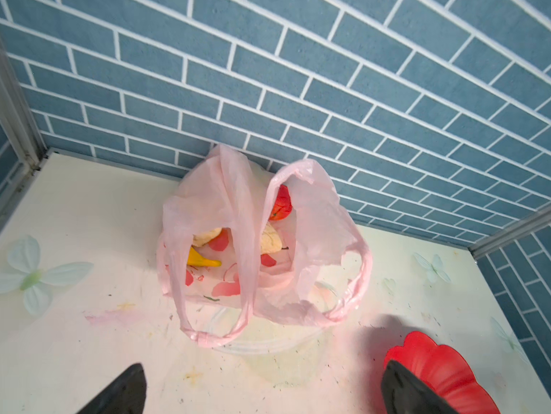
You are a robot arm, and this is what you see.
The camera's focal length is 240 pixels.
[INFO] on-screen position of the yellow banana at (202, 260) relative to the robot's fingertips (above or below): above
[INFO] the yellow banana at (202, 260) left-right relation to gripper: left
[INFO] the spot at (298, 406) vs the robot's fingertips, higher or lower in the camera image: lower
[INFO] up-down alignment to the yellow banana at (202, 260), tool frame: 14.0 centimeters down
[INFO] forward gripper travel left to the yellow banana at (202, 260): 29.5 centimeters
